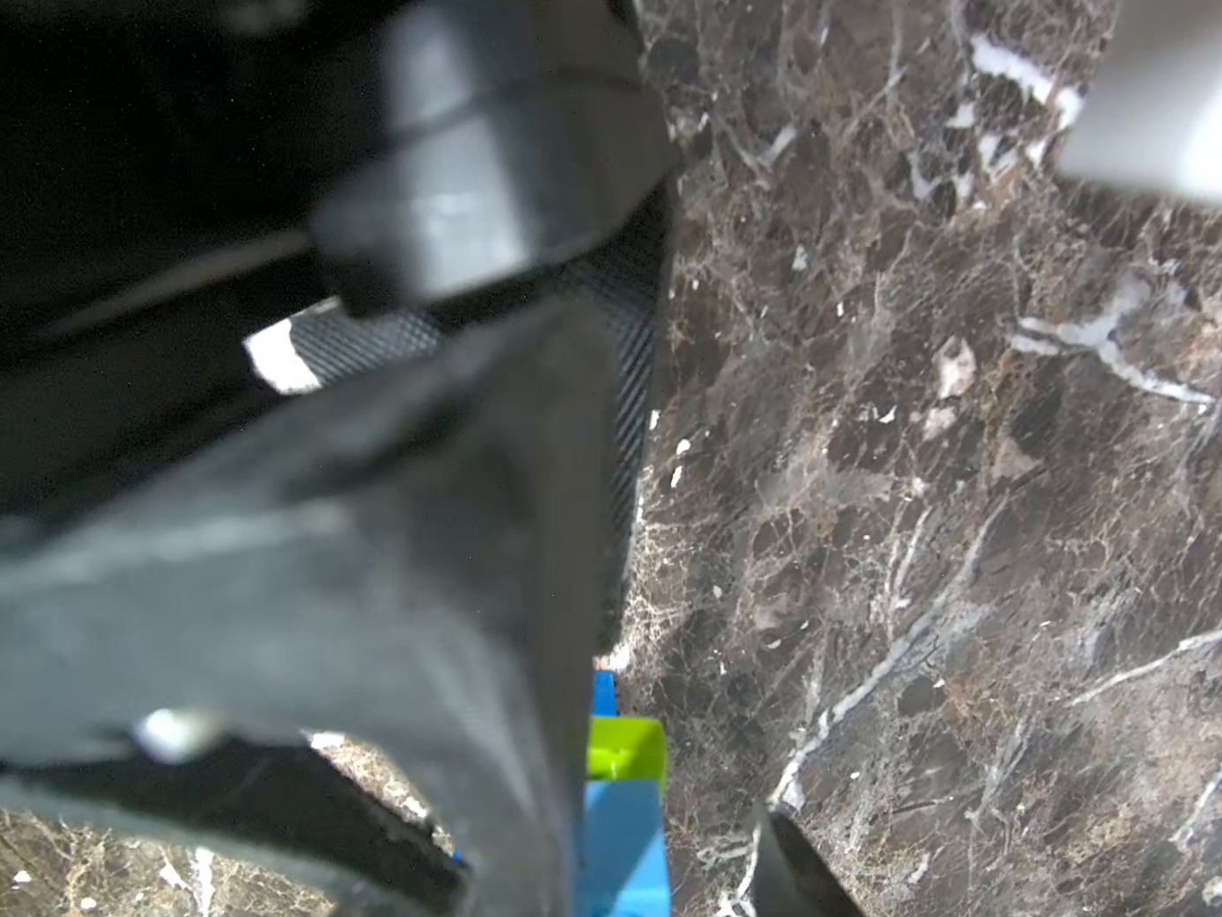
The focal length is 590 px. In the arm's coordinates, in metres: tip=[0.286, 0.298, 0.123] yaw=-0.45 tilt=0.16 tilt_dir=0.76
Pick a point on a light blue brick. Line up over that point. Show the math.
Light blue brick: at (625, 860)
Spot straight below the gripper: (587, 845)
Offset right in the image: about 0.005 m
Offset up in the image: about 0.004 m
Image right, in the arm's axes = (cos(yaw), sin(yaw)) = (cos(-0.45), sin(-0.45)) = (0.900, -0.435)
Image up, in the arm's axes = (-sin(yaw), cos(yaw)) = (0.435, 0.900)
Move = offset right * image right + offset up * image up = 0.005 * (0.900, -0.435) + 0.004 * (0.435, 0.900) = (0.006, 0.001) m
Goal = tip + move = (0.286, 0.298) + (0.006, 0.001) = (0.292, 0.299) m
Distance to move = sqrt(0.006^2 + 0.001^2) = 0.006 m
Lined up before the move (within 0.02 m)? 0.006 < 0.02, so yes
